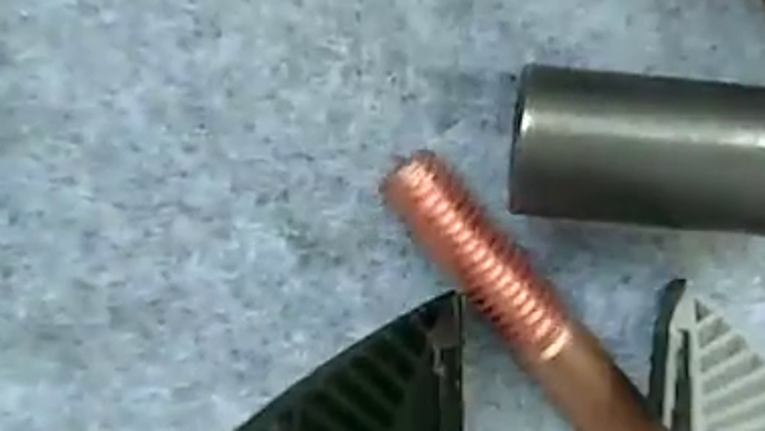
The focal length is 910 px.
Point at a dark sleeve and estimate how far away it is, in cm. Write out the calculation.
Position in the image: (664, 152)
Edges: (660, 226), (674, 77)
Span in pixels = sqrt((674 - 660)^2 + (226 - 77)^2) = 150 px
True span: about 1.7 cm
Distance from the camera = focal length * true span / span in pixels = 910 * 1.7 / 150 = 10.3 cm
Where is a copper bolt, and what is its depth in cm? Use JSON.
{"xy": [513, 304], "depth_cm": 10.4}
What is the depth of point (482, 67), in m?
0.11
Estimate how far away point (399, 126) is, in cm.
11.1
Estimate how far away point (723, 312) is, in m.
0.11
